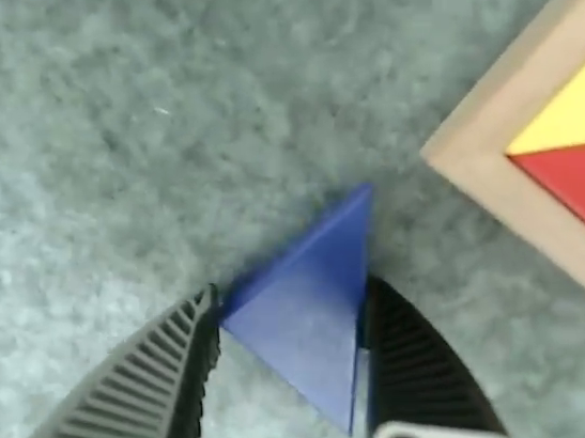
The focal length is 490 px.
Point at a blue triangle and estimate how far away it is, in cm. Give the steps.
Position in the image: (304, 297)
Edge pixels: (230, 296), (360, 309)
Size in the image = sqrt((360 - 230)**2 + (309 - 296)**2) = 131 px
Real size ~ 2.9 cm
Depth = focal length * real size / size in the image = 490 * 2.9 / 131 = 10.8 cm
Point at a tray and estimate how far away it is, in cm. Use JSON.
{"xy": [492, 139], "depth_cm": 9.2}
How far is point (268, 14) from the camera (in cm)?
8.8
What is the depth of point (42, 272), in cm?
10.7
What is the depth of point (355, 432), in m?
0.134
